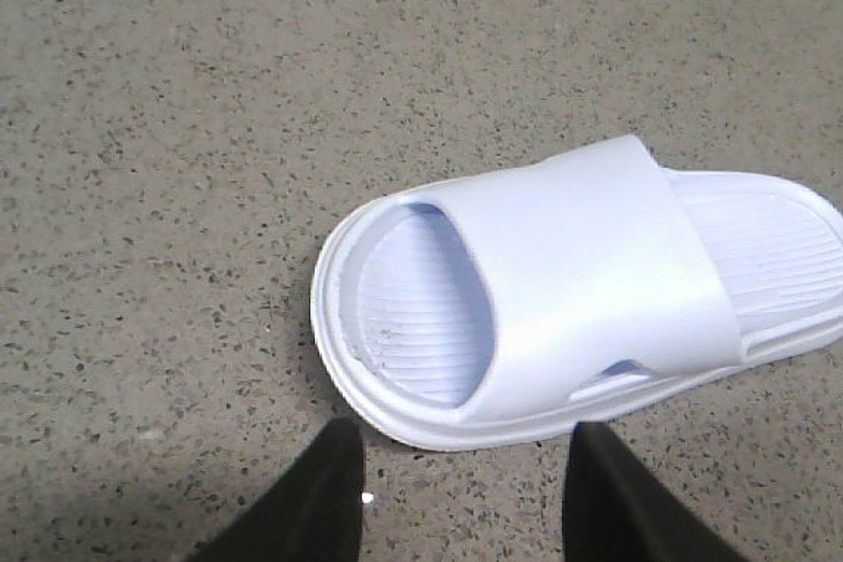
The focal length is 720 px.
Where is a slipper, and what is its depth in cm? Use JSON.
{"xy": [511, 305], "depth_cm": 21.5}
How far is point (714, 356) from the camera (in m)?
0.23
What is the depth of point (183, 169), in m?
0.25
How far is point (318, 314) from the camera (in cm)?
21.1
